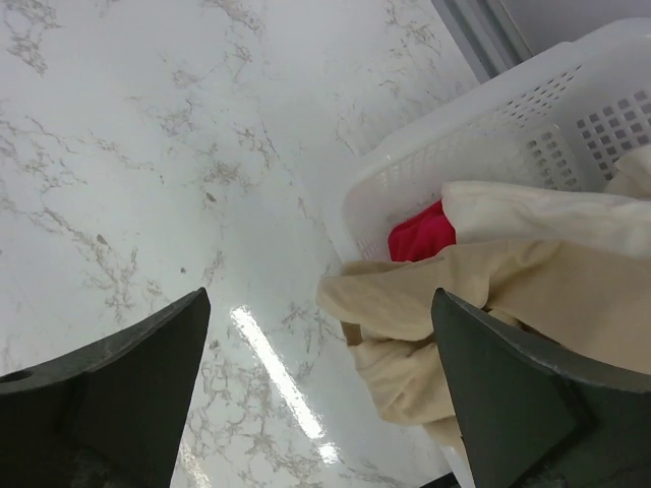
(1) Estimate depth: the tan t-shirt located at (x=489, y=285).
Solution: 267 millimetres
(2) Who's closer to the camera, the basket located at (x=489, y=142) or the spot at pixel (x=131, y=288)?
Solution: the basket located at (x=489, y=142)
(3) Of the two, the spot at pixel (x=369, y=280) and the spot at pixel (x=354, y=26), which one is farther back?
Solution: the spot at pixel (x=354, y=26)
